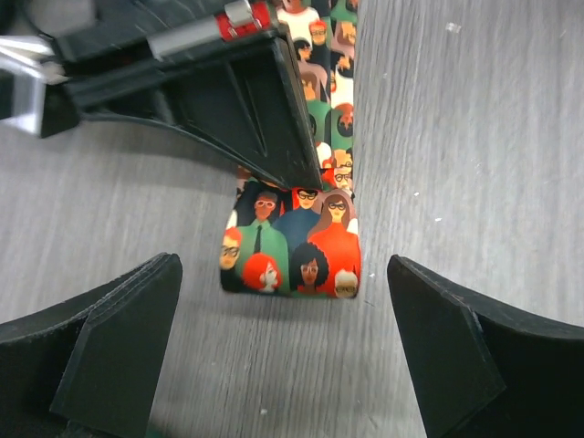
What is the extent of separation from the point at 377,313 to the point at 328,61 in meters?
0.144

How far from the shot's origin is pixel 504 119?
20.9 centimetres

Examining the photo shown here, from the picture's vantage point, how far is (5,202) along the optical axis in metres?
0.216

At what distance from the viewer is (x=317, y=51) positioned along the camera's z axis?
0.674 feet

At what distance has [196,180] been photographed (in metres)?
0.212

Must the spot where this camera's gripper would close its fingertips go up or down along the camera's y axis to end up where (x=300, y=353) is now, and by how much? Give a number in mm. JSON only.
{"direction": "down", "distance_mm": 52}

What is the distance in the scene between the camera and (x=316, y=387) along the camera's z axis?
0.186 meters

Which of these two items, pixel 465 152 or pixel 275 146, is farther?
pixel 465 152

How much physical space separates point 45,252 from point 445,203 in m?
0.233

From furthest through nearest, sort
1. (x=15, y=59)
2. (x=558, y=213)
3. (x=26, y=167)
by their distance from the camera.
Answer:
(x=26, y=167)
(x=558, y=213)
(x=15, y=59)

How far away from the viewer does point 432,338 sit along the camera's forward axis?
10.6 cm

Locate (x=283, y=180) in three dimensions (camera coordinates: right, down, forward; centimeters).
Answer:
(-0.5, -2.0, 17.9)

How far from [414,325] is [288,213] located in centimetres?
8.0

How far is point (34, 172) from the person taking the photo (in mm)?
218

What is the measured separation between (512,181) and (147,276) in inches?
7.72

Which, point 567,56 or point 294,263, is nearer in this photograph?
point 294,263

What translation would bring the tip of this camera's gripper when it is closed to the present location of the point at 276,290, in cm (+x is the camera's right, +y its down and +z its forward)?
(-0.4, 1.4, 1.7)

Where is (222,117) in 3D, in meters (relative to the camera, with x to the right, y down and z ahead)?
(-0.032, -0.048, 0.164)

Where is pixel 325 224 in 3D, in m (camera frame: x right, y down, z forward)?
(0.015, 0.001, 0.170)

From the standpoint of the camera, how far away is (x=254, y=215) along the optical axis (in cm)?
17.8

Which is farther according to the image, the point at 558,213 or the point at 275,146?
the point at 558,213

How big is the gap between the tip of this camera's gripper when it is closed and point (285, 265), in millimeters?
16

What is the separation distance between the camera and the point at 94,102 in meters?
0.156

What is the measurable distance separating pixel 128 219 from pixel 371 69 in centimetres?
17.2

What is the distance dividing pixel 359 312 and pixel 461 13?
0.196m

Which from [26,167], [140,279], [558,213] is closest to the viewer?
[140,279]

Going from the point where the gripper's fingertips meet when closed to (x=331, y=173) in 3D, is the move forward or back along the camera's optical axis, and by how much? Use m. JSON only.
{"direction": "forward", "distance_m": 0.037}
